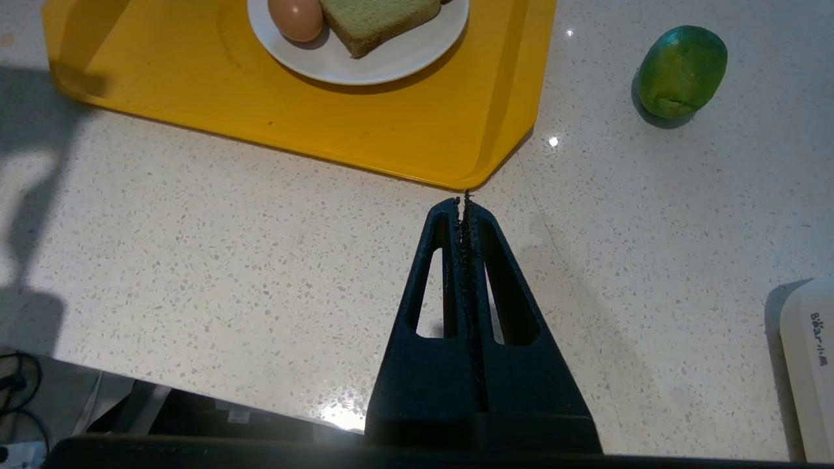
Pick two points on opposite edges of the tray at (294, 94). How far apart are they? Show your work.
Physical size ≈ 39.4 cm
Endpoints: (66, 94), (539, 94)
Apparent size = 539 − 66 = 473 px
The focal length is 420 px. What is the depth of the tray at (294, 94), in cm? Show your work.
Depth = focal length × physical size ÷ apparent size = 420 × 39.4 ÷ 473 = 35.0 cm
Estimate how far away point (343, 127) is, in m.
0.357
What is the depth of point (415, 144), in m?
0.352
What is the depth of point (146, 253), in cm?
31.7
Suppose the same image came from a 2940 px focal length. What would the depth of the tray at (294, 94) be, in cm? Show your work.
Depth = focal length × physical size ÷ apparent size = 2940 × 39.4 ÷ 473 = 244.9 cm
